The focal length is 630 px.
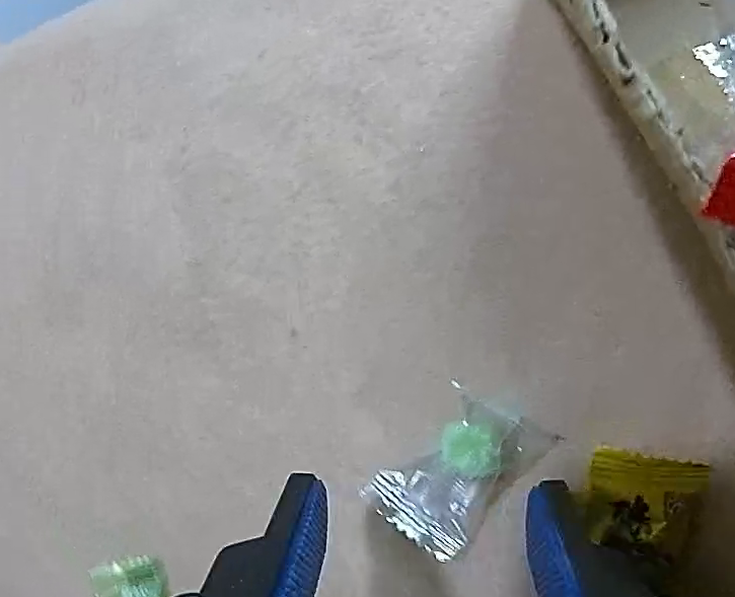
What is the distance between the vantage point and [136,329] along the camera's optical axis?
18.6 centimetres

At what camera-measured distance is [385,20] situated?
0.536 feet

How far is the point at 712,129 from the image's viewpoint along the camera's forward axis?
11.6cm

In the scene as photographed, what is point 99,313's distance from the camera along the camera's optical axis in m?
0.195

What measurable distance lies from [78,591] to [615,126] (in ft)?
0.719

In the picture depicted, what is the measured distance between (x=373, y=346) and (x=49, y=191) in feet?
0.501

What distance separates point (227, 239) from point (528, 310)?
87 mm

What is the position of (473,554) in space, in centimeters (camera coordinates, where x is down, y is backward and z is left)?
(5.8, -13.2, -2.4)

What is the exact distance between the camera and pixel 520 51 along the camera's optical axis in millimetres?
145

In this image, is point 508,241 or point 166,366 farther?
point 166,366

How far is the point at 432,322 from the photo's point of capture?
145 millimetres

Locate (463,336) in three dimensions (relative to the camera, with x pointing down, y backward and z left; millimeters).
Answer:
(8, -141, -22)

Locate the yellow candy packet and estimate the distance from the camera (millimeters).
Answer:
(646, 508), 110 millimeters

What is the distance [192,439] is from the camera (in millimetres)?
171

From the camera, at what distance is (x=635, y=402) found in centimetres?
12.3

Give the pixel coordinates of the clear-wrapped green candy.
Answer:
(453, 482)

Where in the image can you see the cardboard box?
(671,102)

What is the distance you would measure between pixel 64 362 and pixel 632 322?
7.08 inches

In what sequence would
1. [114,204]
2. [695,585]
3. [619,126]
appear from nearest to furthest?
[695,585], [619,126], [114,204]

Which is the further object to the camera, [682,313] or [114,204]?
[114,204]
